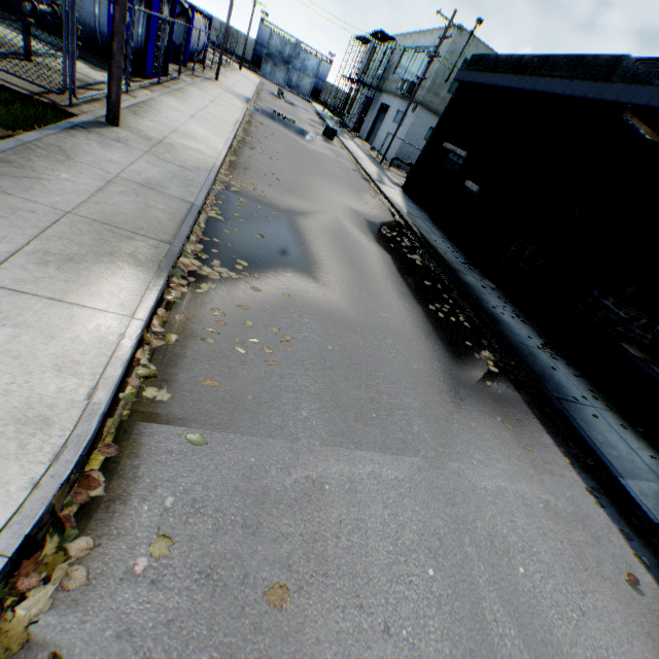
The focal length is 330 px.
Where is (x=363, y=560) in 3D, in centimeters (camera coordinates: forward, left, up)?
(299, -31, -210)

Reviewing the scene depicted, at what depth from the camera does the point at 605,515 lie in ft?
16.4

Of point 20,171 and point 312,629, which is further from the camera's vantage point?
point 20,171

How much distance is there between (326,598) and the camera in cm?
264

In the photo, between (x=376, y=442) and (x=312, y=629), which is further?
(x=376, y=442)

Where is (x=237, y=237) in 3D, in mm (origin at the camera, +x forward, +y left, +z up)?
(6707, 1876, 1876)

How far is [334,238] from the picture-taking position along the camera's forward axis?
30.0ft

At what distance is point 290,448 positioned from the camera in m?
3.54

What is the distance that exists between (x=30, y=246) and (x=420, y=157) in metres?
20.4

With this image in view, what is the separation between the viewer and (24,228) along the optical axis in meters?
4.03

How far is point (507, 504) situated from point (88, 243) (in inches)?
254

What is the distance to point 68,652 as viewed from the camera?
6.23 feet

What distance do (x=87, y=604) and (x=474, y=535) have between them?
3.59 metres

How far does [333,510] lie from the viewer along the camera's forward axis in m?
3.22

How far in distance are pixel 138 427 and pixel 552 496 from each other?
5516 mm

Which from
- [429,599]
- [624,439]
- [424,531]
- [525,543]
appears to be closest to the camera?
[429,599]

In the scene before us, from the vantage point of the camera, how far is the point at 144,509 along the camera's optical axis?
257 centimetres

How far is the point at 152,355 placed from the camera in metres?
3.68

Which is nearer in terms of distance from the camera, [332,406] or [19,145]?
[332,406]

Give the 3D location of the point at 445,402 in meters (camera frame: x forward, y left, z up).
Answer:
(5.45, -1.92, -1.20)

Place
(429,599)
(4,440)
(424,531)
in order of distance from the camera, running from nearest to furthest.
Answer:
(4,440), (429,599), (424,531)

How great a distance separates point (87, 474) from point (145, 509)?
0.52 m

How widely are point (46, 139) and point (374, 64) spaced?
46676mm
